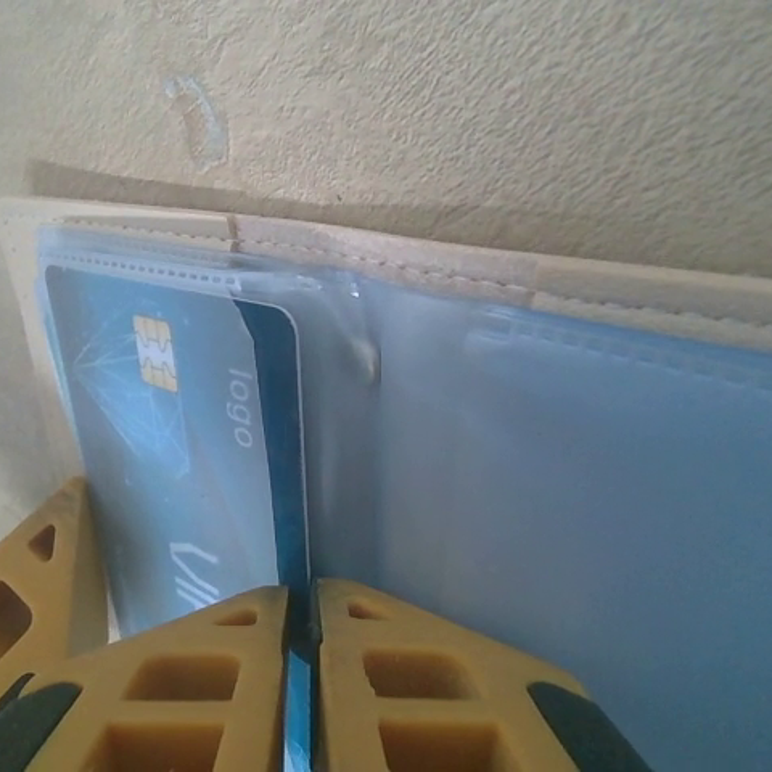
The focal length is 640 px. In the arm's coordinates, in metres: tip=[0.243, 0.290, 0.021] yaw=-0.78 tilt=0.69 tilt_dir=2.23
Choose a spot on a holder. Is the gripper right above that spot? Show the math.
Holder: at (433, 267)
Where the gripper would land: (346, 575)
Gap right in the picture ≈ 0.012 m
Gap up in the picture ≈ 0.052 m
Picture right, in the arm's axes = (cos(yaw), sin(yaw)) = (cos(-0.78), sin(-0.78)) = (0.711, -0.703)
Picture up, in the arm's axes = (-sin(yaw), cos(yaw)) = (0.703, 0.711)
Move = gap right × picture right + gap up × picture up = 0.012 × (0.711, -0.703) + 0.052 × (0.703, 0.711) = (0.045, 0.029) m
Goal = tip + move = (0.243, 0.290) + (0.045, 0.029) = (0.288, 0.319) m
Length of the move = √(0.045² + 0.029²) = 0.054 m
Lined up (within 0.02 m)? 0.054 ≥ 0.02, so no
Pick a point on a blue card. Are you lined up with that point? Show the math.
Blue card: at (192, 468)
Where the gripper would land: (346, 575)
Gap right in the picture ≈ -0.023 m
Gap up in the picture ≈ 0.016 m
Picture right, in the arm's axes = (cos(yaw), sin(yaw)) = (cos(-0.78), sin(-0.78)) = (0.711, -0.703)
Picture up, in the arm's axes = (-sin(yaw), cos(yaw)) = (0.703, 0.711)
Move = gap right × picture right + gap up × picture up = -0.023 × (0.711, -0.703) + 0.016 × (0.703, 0.711) = (-0.005, 0.028) m
Goal = tip + move = (0.243, 0.290) + (-0.005, 0.028) = (0.238, 0.318) m
Length of the move = √((-0.005)² + 0.028²) = 0.028 m
Lined up (within 0.02 m)? 0.028 ≥ 0.02, so no
